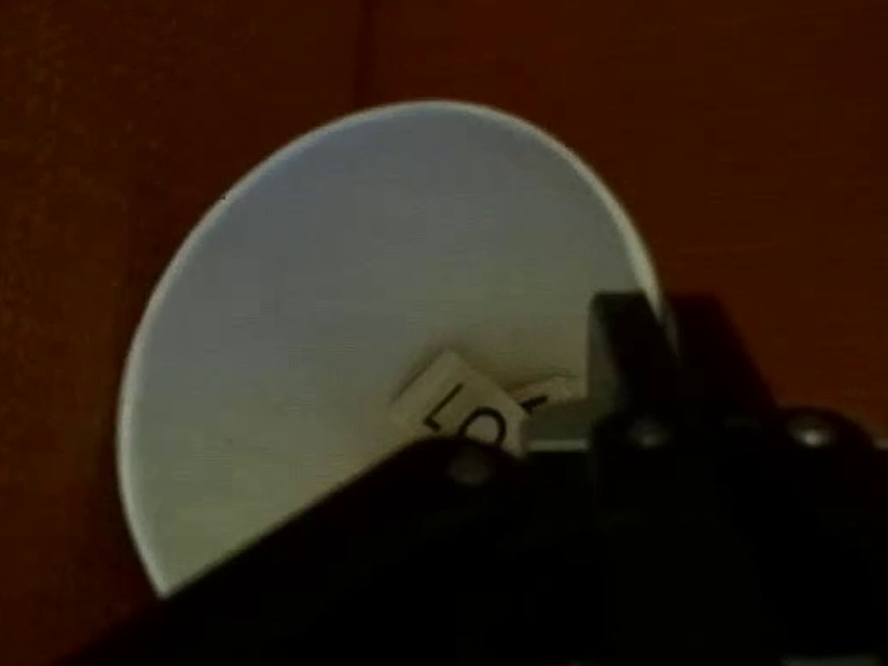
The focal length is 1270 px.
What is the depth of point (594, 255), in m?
0.18
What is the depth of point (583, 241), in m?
0.18
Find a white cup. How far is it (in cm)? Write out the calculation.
Pixel: (422, 236)
Opposite edges: (117, 426), (595, 175)
Apparent size = sqrt((595 - 117)^2 + (426 - 175)^2) = 540 px
Physical size: about 7.5 cm
Depth = focal length * physical size / apparent size = 1270 * 7.5 / 540 = 17.6 cm
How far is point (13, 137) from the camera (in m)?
0.17
